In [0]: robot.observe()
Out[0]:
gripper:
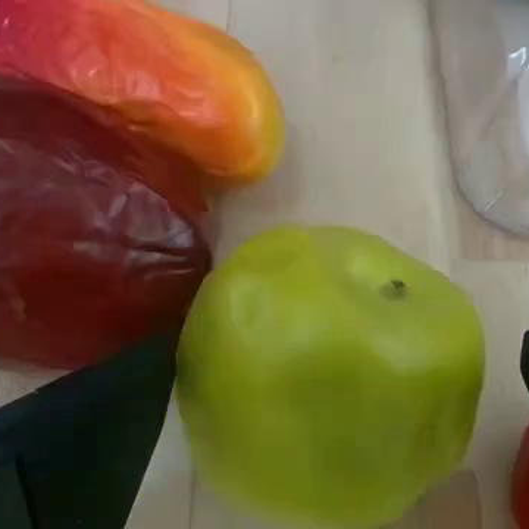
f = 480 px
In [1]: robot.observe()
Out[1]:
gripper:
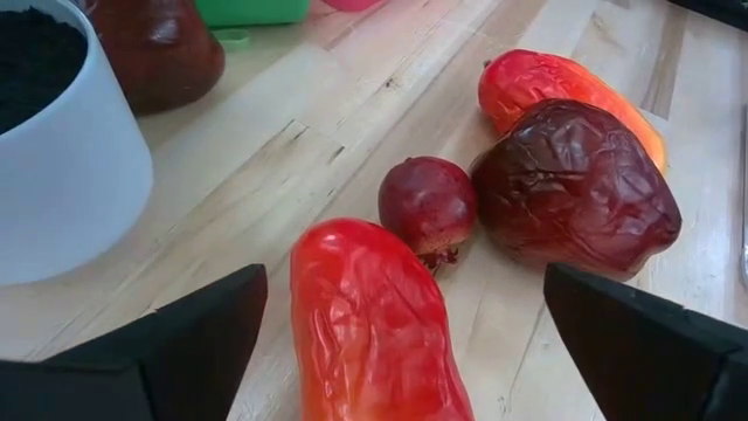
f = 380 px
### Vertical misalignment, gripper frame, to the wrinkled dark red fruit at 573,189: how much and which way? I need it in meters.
Up 0.013 meters

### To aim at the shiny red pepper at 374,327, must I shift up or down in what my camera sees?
Down

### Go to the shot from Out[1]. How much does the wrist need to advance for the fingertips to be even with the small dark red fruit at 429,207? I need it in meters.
About 0.062 meters

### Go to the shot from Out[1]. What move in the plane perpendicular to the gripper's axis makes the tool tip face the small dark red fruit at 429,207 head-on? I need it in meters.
Right 0.013 meters, up 0.001 meters

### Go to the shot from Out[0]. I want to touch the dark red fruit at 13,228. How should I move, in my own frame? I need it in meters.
Left 0.074 meters, up 0.029 meters, forward 0.001 meters

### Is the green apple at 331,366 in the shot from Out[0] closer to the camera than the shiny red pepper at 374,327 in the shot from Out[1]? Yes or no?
Yes

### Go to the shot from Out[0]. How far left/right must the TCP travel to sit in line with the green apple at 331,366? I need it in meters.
Left 0.006 meters

